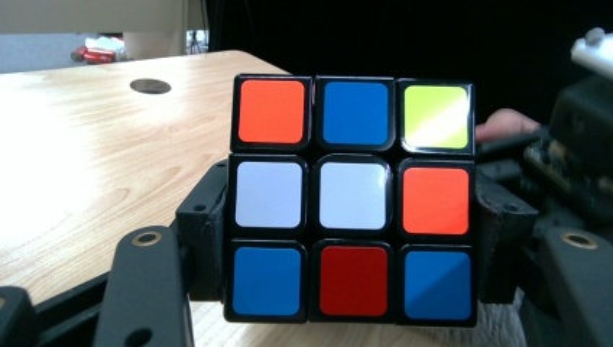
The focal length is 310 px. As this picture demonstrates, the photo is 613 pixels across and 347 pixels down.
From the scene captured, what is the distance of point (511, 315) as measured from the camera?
8.97 inches

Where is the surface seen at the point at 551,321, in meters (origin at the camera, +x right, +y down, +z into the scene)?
(0.051, 0.031, 0.064)

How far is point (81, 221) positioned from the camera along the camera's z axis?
0.217m

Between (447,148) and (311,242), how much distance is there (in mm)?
44

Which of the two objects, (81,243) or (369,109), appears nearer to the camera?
(369,109)

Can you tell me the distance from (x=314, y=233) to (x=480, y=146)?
0.134 m

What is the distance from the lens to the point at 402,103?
0.085 m

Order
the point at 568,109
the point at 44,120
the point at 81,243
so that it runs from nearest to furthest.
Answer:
the point at 568,109 < the point at 81,243 < the point at 44,120

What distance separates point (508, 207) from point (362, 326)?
6.36 inches

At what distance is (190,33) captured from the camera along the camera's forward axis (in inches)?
69.09

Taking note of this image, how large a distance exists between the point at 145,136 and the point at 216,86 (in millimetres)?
170

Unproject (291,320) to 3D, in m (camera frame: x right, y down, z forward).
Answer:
(-0.003, 0.038, 0.081)

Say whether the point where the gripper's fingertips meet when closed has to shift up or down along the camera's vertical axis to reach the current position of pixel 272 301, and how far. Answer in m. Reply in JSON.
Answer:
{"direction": "down", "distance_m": 0.027}

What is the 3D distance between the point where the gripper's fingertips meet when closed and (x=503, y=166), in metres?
0.105

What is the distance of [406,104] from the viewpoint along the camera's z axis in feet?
0.277

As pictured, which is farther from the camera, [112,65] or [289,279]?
[112,65]

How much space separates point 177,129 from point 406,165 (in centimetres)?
30.9

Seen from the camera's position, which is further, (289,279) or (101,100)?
(101,100)

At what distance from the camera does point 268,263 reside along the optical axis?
0.266ft

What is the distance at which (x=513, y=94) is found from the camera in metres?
0.939

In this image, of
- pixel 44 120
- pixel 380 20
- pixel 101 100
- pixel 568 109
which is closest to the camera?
pixel 568 109

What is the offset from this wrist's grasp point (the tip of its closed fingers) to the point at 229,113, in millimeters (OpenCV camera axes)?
(-106, -82, 284)

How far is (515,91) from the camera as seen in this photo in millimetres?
935

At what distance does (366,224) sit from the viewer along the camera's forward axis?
8.1 centimetres

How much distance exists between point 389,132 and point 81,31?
5.692 ft

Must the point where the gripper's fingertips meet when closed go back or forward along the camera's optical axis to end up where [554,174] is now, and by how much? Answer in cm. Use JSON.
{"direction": "forward", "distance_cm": 3.5}

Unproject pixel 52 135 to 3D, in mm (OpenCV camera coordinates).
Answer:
(-230, -34, 283)
